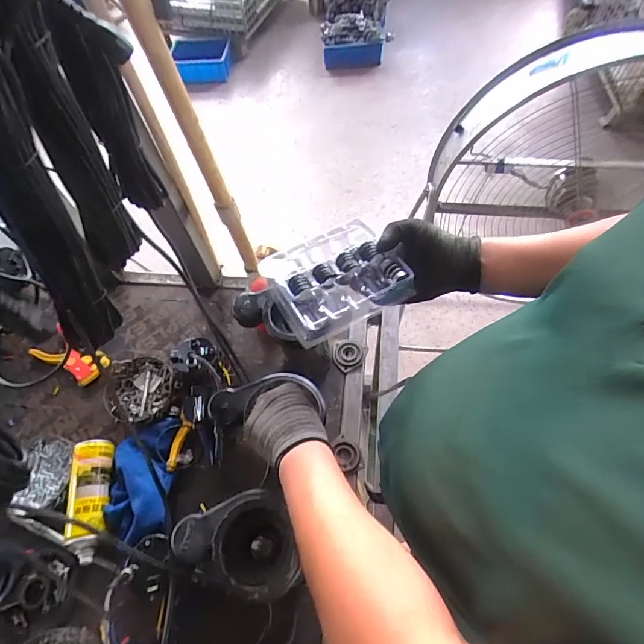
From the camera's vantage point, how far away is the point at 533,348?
0.333 m

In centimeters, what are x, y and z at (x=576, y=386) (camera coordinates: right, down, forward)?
(16.6, 4.2, 26.6)

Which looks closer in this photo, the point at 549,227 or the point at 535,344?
the point at 535,344

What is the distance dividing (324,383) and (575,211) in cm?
86.6

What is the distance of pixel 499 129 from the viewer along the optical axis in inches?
38.24

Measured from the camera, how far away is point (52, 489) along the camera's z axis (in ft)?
2.402

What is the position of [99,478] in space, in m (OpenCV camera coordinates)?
(-0.379, 0.267, 0.694)

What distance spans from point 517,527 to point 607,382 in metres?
0.104

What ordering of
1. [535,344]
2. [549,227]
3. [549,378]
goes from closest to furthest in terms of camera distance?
[549,378] < [535,344] < [549,227]

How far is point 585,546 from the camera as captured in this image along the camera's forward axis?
204 millimetres

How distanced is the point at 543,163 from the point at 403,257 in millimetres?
844

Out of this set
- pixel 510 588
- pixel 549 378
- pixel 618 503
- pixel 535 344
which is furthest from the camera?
pixel 535 344

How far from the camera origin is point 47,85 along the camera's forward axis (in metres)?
0.377

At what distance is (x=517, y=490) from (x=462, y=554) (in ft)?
0.316

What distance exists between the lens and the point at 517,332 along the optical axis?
377mm

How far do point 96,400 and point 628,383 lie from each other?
865mm

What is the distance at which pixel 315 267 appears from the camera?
0.534m

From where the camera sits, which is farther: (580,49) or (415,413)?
(580,49)

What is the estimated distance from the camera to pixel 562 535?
0.219 metres

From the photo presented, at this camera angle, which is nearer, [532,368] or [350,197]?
[532,368]

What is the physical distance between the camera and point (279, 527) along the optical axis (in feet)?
1.764

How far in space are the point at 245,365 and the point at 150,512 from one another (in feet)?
1.060

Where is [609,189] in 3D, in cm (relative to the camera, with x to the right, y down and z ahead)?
(76.2, -35.2, 107.7)
